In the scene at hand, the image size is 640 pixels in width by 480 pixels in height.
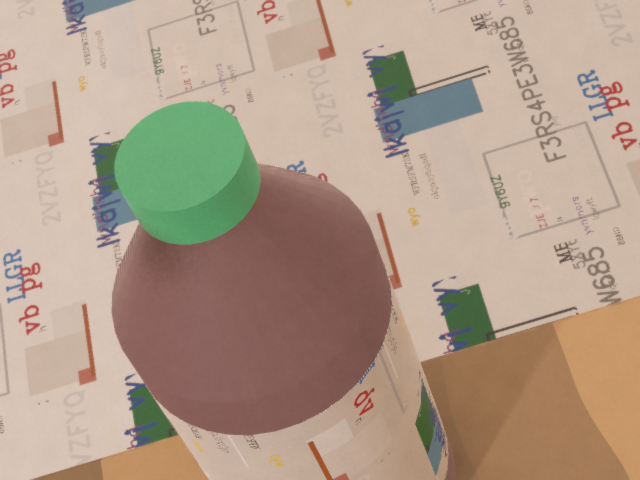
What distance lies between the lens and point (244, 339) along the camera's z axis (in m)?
0.361

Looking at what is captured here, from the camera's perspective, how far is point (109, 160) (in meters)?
1.644

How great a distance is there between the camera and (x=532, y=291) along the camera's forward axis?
1437 mm

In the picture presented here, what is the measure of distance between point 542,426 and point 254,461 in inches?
4.66

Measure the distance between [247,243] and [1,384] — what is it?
3.960 feet

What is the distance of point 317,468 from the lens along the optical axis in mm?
399

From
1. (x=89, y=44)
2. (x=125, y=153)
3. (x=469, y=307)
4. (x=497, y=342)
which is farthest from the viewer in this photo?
(x=89, y=44)

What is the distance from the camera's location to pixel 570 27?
159.9cm

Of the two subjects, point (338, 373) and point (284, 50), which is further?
point (284, 50)

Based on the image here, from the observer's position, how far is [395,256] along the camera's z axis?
58.80 inches

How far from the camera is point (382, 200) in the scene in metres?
1.533

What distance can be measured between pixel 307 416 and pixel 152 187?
74 millimetres

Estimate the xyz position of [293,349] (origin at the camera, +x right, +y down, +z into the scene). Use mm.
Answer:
(-6, 25, 364)

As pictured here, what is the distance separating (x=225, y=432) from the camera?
0.382 meters

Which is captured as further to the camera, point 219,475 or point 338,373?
point 219,475

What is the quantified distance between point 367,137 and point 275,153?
9.6 cm

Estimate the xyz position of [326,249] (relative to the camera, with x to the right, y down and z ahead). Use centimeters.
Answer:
(0.2, 0.2, 36.8)
